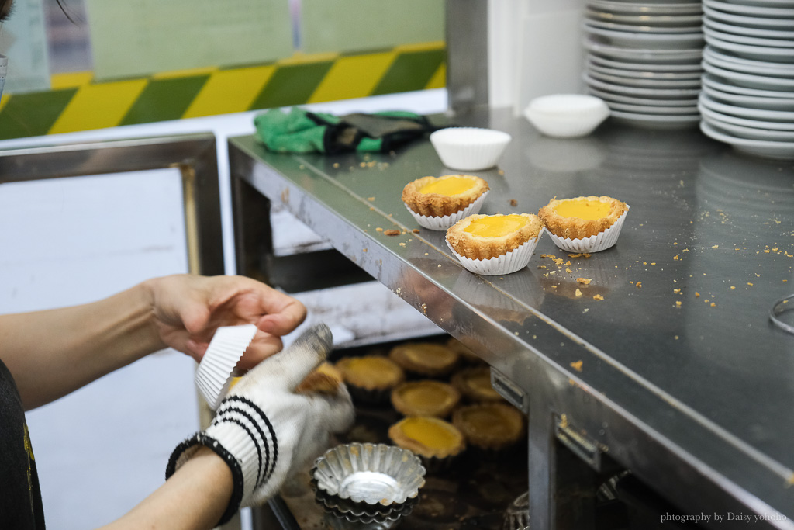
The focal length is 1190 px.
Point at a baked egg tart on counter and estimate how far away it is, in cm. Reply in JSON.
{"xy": [495, 241], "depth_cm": 93.0}
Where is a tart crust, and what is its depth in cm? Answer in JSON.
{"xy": [491, 242], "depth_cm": 93.0}
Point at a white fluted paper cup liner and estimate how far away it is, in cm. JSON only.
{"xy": [501, 261], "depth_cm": 93.9}
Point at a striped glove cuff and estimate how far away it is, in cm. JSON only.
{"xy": [236, 449], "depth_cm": 92.9}
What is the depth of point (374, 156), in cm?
132.5
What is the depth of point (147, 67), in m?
1.46
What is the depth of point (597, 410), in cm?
77.8
